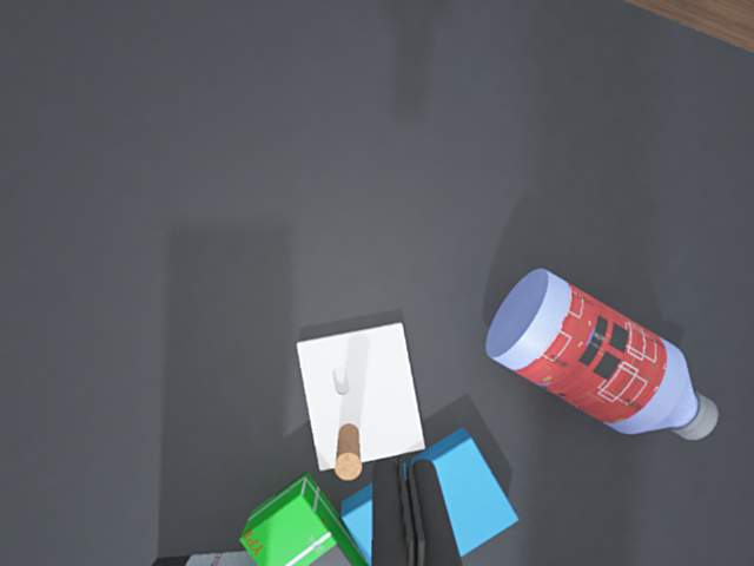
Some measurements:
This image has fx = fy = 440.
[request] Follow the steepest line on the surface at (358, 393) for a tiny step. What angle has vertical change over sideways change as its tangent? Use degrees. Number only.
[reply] 0
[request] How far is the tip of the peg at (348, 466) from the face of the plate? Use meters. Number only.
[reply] 0.056
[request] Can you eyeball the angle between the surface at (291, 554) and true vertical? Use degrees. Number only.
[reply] 90
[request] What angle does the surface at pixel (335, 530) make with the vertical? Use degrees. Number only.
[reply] 1
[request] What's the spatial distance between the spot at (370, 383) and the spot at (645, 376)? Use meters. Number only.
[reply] 0.166
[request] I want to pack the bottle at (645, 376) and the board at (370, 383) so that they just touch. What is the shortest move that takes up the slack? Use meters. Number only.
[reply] 0.053
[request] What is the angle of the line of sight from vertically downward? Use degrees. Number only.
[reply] 4
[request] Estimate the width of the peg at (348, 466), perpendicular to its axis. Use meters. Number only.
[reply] 0.015
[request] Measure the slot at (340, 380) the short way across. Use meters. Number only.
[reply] 0.010
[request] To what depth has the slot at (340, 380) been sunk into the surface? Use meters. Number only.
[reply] 0.006
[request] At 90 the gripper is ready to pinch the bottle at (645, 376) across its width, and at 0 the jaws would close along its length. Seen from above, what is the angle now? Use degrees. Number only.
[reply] 30
